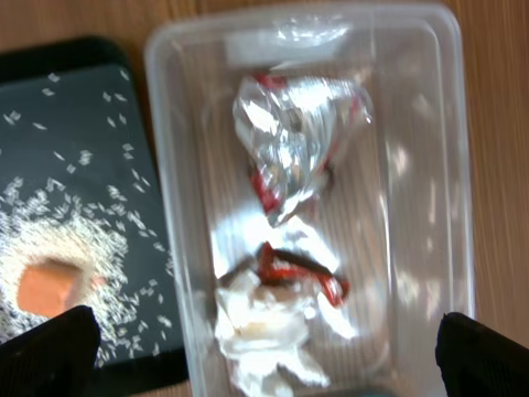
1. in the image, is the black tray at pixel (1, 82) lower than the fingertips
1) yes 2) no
2
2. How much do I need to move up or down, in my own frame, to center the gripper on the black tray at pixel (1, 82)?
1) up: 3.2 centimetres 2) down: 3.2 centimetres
1
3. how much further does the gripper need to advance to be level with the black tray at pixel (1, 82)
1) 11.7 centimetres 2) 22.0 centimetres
2
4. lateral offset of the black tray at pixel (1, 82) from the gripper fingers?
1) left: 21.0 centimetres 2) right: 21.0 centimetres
1
